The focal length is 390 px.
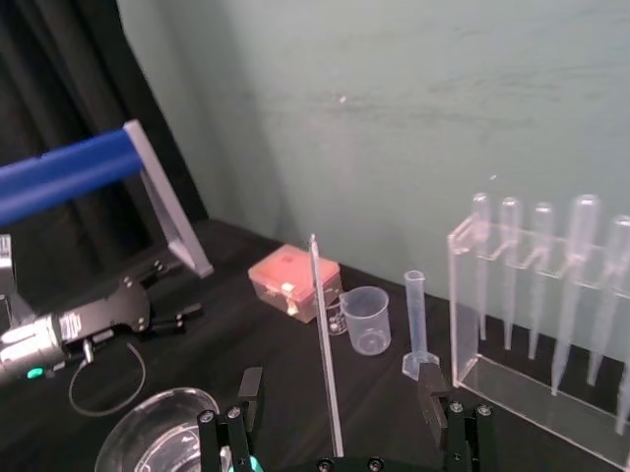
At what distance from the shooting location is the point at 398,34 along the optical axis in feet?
2.156

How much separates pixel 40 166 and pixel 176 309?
288mm

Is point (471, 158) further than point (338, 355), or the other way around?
point (471, 158)

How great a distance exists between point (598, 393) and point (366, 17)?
0.653 metres

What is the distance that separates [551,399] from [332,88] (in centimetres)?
68.6

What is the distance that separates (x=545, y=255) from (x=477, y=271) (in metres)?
0.062

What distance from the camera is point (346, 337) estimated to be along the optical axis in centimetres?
50.5

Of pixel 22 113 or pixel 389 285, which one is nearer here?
pixel 389 285

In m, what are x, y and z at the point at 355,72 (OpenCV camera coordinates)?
(0.073, -0.333, 0.756)

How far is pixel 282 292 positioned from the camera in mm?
536

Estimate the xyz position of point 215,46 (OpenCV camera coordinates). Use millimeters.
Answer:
(-275, -520, 1021)

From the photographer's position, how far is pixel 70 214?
107.7cm

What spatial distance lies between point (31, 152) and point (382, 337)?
3.537ft

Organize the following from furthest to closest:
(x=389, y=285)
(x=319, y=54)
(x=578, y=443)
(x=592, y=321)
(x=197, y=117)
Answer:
(x=197, y=117)
(x=319, y=54)
(x=592, y=321)
(x=389, y=285)
(x=578, y=443)

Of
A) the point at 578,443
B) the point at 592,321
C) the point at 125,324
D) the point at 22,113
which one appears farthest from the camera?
the point at 22,113

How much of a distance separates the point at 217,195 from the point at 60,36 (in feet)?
2.443

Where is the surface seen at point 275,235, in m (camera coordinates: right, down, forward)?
(-0.149, -0.023, 1.329)

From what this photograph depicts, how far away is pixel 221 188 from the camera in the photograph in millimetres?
1428

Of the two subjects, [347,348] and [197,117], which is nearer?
[347,348]

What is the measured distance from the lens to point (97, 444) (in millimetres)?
441

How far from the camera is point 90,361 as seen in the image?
41.9cm

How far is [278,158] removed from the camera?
109.0 cm

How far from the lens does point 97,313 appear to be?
0.448 metres
